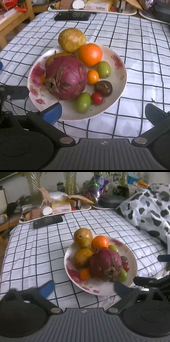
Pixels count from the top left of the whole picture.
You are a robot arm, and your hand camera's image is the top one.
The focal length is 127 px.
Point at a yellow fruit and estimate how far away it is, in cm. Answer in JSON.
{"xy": [72, 39], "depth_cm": 25.0}
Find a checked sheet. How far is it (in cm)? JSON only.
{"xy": [147, 50], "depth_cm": 33.9}
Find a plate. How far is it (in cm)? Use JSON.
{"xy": [118, 84], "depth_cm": 24.0}
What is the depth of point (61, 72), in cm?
18.0
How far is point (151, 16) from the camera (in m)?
0.476
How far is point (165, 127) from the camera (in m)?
0.066
